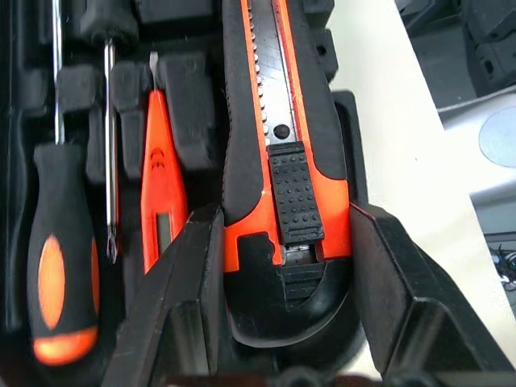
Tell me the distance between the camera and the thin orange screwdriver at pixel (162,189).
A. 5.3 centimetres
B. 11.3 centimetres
B
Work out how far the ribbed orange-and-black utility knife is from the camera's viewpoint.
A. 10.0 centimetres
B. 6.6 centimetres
A
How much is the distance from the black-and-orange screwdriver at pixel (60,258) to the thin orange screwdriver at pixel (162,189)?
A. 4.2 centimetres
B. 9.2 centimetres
A
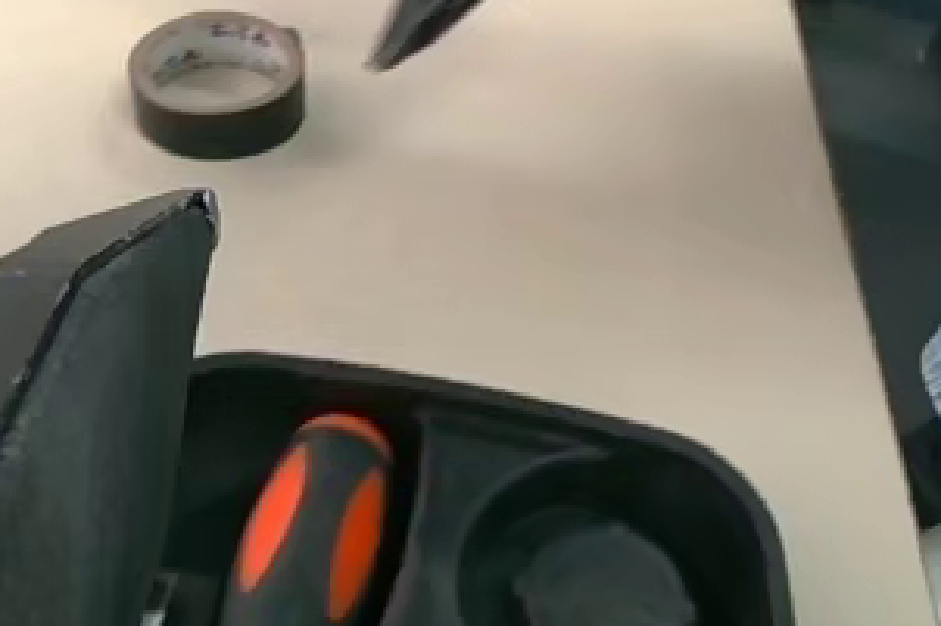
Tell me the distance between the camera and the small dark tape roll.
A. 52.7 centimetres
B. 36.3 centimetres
B
